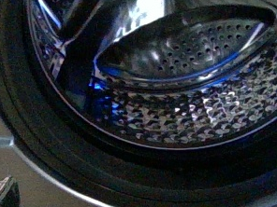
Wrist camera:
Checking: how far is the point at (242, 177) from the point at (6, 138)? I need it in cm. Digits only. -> 26.0
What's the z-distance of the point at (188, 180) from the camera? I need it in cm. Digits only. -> 43.6
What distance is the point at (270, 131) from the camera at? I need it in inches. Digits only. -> 17.9
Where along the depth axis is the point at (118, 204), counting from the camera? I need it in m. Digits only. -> 0.404
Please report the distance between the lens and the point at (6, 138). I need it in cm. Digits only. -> 34.3
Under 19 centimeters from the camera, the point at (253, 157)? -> no
